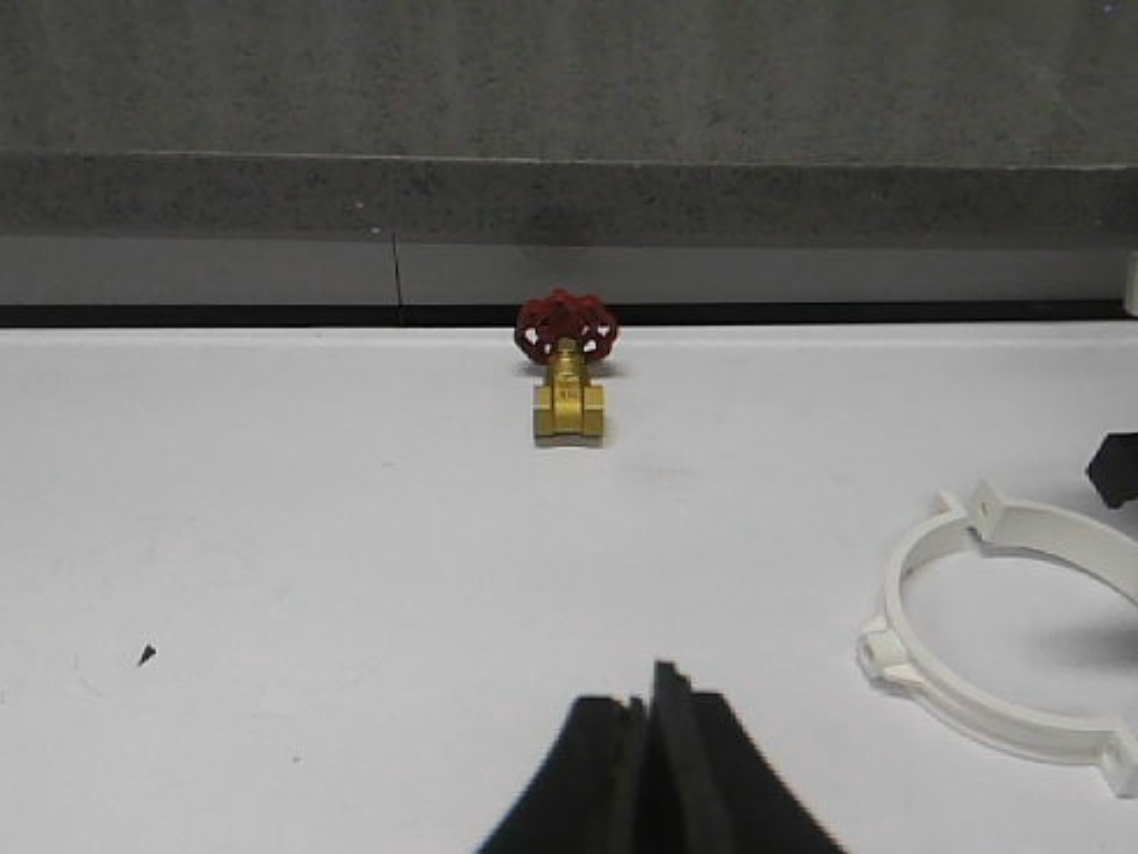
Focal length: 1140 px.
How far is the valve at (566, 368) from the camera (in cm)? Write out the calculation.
Real size ≈ 7.2 cm
Edges: (566, 292), (566, 436)
Size in pixels = 436 - 292 = 144 px
Distance from the camera = focal length · real size / size in pixels = 1140 · 7.2 / 144 = 57.0 cm
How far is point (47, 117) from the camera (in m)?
0.558
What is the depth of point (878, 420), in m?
0.572
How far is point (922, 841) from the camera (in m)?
0.391
